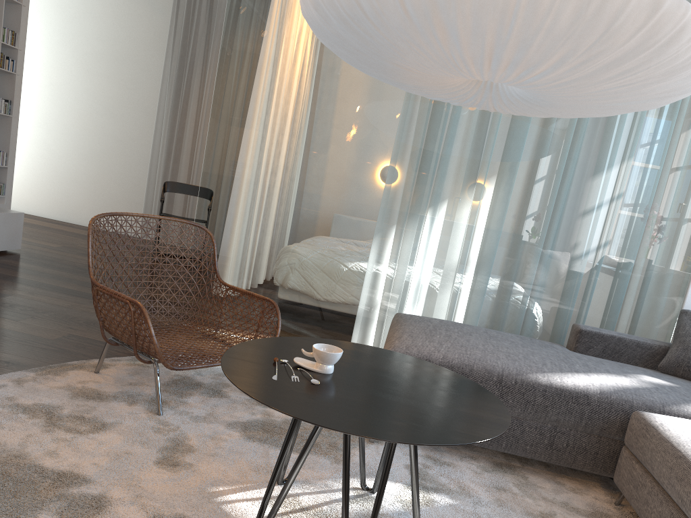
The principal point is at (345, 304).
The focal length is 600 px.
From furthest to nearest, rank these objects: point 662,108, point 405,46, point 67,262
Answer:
point 67,262, point 662,108, point 405,46

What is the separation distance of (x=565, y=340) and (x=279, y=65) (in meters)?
2.28

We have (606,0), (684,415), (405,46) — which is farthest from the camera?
(684,415)

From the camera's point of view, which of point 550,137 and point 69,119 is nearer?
point 550,137

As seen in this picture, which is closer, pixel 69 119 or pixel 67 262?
pixel 67 262

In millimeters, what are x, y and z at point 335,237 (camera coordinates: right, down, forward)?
(-58, -395, 3530)

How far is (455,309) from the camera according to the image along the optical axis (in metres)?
3.51

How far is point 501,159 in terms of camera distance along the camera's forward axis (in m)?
3.34

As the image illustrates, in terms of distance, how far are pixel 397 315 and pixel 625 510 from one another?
145 cm

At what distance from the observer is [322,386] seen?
5.32ft

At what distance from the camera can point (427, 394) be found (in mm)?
1737

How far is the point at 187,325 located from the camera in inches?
117

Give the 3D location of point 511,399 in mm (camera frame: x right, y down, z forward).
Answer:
(660, 382, 2377)

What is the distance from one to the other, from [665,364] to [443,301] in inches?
46.9

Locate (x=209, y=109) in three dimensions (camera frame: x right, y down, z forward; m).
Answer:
(-1.48, -2.12, 6.50)

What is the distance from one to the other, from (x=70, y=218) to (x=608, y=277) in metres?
6.23

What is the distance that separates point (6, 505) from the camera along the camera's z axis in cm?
160

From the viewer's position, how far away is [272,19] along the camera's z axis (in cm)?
338

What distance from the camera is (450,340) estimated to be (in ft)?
8.84

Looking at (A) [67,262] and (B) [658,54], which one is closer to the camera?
(B) [658,54]

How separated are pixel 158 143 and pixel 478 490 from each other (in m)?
5.66

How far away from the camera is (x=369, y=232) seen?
11.5 feet

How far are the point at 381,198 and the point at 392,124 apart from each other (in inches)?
16.5
